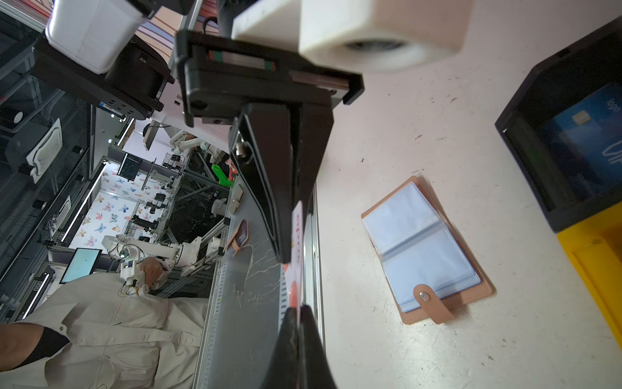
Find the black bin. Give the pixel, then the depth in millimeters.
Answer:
[525,162], 209 millimeters

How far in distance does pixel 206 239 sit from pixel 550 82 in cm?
109.3

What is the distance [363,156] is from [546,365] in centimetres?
32.9

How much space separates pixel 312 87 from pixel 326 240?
35.5 cm

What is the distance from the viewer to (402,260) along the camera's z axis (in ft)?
0.96

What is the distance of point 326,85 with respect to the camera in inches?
4.80

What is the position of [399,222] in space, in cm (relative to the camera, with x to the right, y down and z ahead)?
(14.2, 3.8, 30.8)

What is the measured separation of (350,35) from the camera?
1.90 inches

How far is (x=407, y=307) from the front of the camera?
10.64 inches

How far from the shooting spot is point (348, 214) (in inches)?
16.16

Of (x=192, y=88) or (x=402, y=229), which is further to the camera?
(x=402, y=229)

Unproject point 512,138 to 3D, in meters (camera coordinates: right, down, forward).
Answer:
(0.218, -0.053, 0.223)

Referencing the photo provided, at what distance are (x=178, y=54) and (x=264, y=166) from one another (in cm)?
5.5

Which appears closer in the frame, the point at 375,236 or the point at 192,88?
the point at 192,88

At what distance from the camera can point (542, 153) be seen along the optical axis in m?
0.19

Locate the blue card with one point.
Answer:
(586,141)

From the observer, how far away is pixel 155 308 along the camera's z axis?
2.750 ft

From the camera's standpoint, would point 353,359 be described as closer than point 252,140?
No

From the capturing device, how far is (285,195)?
111mm
